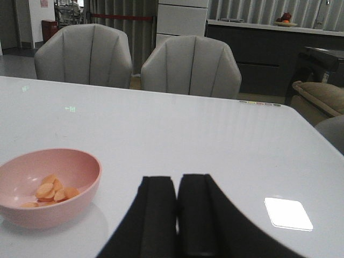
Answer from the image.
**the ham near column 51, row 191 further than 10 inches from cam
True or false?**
true

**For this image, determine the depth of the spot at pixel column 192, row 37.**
52.9 inches

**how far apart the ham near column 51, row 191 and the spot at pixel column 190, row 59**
42.3 inches

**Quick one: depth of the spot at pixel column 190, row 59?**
52.4 inches

